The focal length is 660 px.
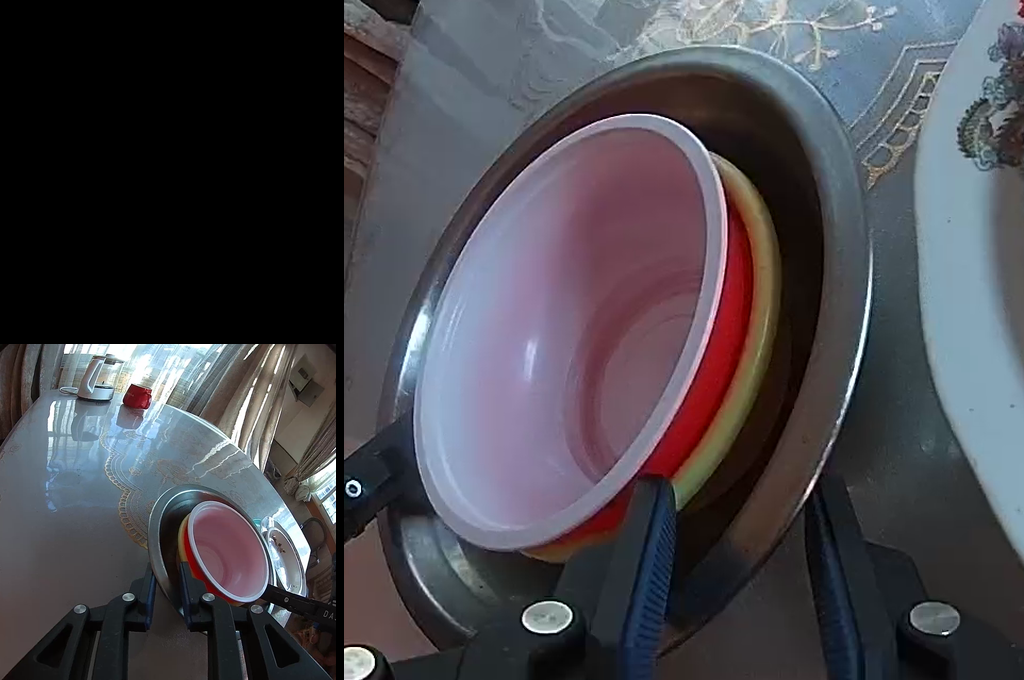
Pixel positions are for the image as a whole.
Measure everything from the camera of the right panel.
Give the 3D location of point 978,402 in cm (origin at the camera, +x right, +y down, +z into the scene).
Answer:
(5.0, 1.1, 10.2)

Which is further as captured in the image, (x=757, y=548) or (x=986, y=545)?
(x=986, y=545)

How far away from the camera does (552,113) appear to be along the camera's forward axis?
204mm

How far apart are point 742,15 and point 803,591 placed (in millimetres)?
229

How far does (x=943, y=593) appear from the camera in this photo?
0.426 feet

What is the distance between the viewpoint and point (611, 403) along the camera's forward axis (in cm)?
18.9

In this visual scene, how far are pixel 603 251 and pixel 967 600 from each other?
5.25 inches

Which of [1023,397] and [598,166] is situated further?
[598,166]

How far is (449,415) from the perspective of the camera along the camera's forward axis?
0.178 metres

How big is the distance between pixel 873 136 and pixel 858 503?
0.110 meters

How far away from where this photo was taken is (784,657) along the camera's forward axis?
5.80 inches

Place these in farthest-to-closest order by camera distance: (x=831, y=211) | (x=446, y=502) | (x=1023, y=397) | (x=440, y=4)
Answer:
(x=440, y=4) > (x=446, y=502) > (x=831, y=211) > (x=1023, y=397)

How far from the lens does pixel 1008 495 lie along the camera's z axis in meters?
0.093

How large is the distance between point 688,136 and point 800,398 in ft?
0.222

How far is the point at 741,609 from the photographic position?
160mm

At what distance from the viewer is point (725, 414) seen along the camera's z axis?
0.122 meters

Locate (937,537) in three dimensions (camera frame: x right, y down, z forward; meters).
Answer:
(0.057, 0.045, 0.136)
